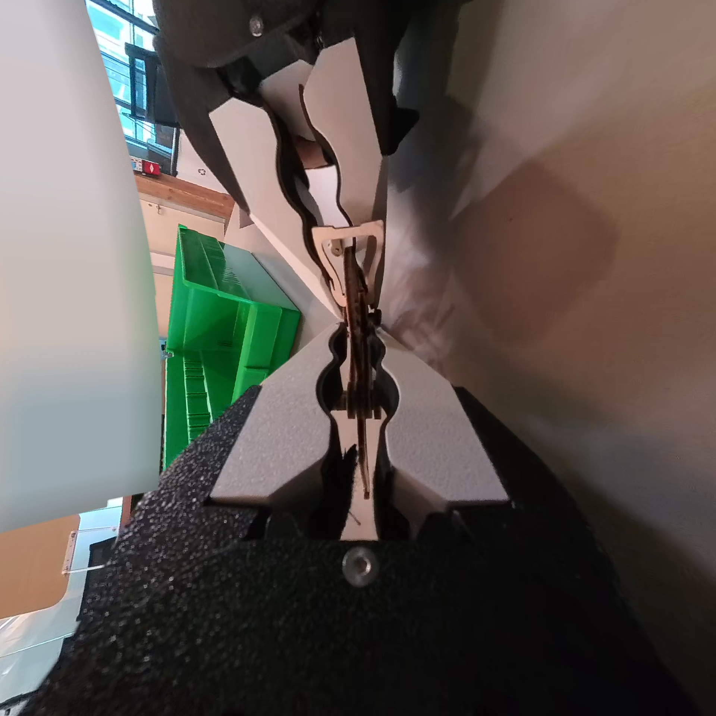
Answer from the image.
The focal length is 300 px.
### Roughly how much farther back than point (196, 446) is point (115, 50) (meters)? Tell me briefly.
Roughly 3.747 metres.

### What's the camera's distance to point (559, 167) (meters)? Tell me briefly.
Somewhere near 0.110 metres.

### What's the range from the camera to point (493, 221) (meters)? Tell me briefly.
Maybe 0.130 metres.

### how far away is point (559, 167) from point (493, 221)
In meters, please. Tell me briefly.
Roughly 0.027 metres.

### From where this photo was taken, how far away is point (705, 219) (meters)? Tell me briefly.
Roughly 0.079 metres from the viewpoint.

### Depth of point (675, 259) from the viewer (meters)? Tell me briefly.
That's 0.083 metres.

